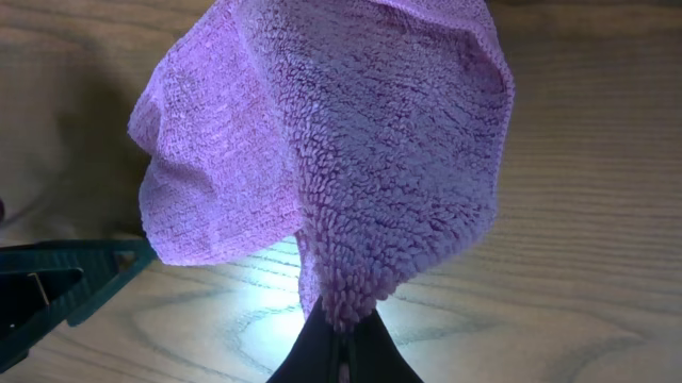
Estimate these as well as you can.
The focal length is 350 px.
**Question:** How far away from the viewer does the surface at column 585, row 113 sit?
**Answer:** 20.3 centimetres

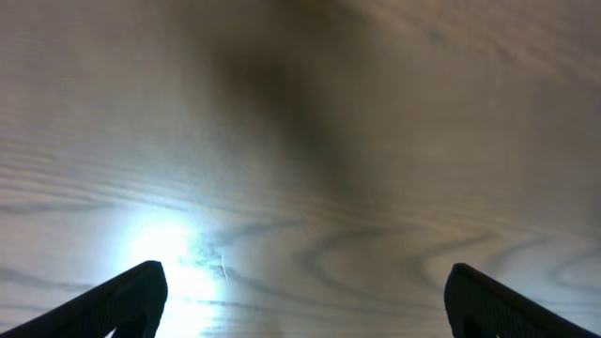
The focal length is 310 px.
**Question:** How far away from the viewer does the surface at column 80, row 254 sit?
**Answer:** 22.6 centimetres

